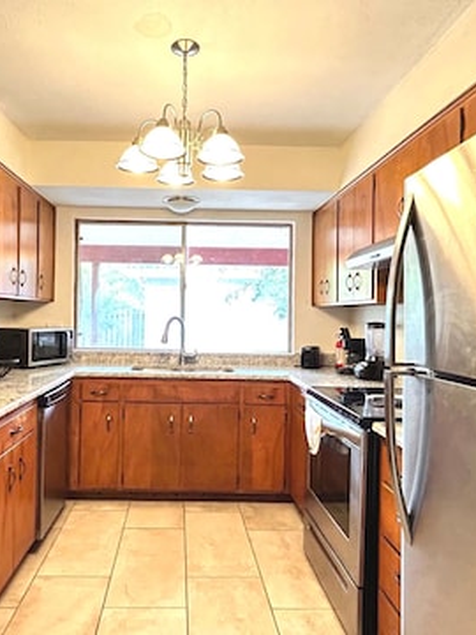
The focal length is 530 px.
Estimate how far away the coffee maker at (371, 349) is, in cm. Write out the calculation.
Opposite edges: (376, 321), (367, 380)
Real span ≈ 39.7 cm
Span in pixels = √((376 - 367)² + (380 - 321)²) = 60 px
Depth = focal length · real span / span in pixels = 530 · 39.7 / 60 = 350.7 cm
